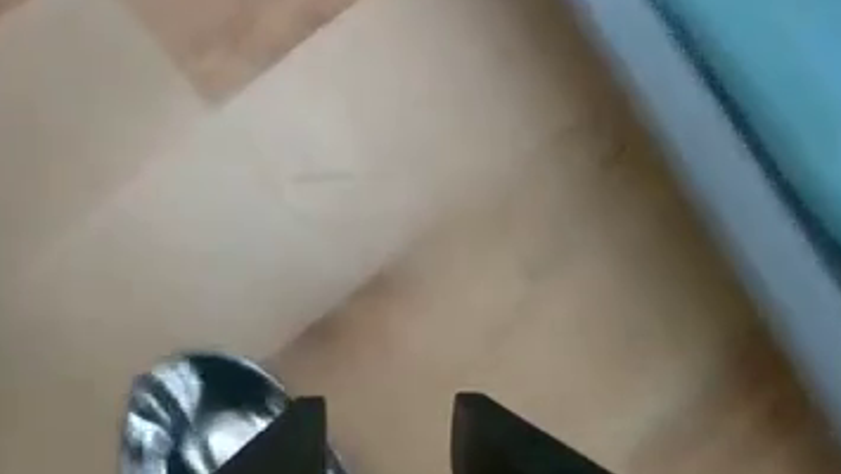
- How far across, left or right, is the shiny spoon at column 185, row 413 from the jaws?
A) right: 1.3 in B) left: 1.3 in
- B) left: 1.3 in
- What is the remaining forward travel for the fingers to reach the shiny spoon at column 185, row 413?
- 0.5 in
